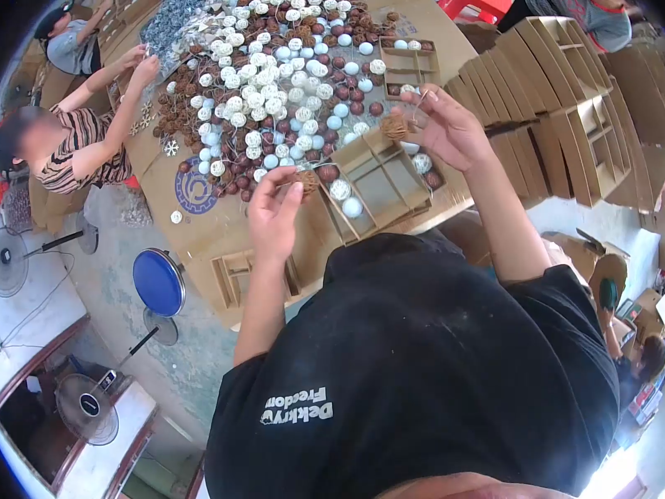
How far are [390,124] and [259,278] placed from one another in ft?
0.91

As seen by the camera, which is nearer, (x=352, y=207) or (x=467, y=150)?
(x=467, y=150)

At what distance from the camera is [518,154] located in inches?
17.07

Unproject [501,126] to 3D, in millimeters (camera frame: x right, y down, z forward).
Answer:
(383, -293, 444)

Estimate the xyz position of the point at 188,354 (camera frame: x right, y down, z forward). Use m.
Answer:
(-1.193, 0.836, 1.729)

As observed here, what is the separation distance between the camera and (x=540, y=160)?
14.78 inches

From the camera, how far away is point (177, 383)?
1.82 meters

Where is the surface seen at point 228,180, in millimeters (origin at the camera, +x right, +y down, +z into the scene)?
(-301, -200, 680)

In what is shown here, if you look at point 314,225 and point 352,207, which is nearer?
point 352,207

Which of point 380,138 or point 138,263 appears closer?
point 380,138

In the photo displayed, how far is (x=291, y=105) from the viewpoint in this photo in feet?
1.93

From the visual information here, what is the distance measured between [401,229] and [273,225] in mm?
456

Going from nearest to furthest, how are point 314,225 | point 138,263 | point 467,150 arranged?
point 467,150, point 314,225, point 138,263

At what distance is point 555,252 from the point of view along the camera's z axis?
753 millimetres

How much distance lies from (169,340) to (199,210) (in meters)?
1.59

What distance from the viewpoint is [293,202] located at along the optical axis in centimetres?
33.2

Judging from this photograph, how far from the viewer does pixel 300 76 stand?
55.8 cm

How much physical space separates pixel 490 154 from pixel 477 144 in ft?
0.09

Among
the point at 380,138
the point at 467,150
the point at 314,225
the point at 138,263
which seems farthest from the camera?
the point at 138,263

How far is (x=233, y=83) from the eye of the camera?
1.641ft

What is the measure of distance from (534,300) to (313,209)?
1.921 feet

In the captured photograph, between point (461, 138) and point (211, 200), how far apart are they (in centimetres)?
69.0

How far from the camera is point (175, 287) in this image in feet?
3.03
